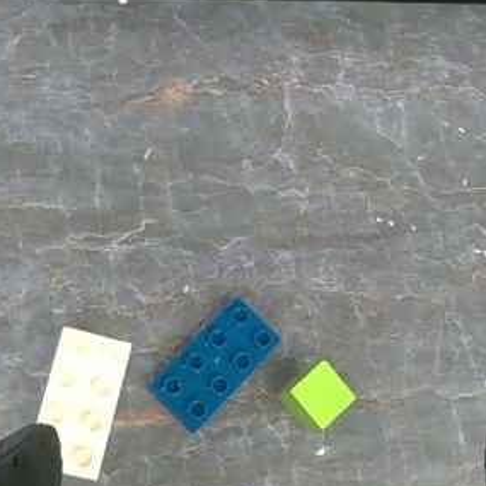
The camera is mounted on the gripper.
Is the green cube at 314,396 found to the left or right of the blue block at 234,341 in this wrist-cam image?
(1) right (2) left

(1)

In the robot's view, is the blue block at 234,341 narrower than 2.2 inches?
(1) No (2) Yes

(2)

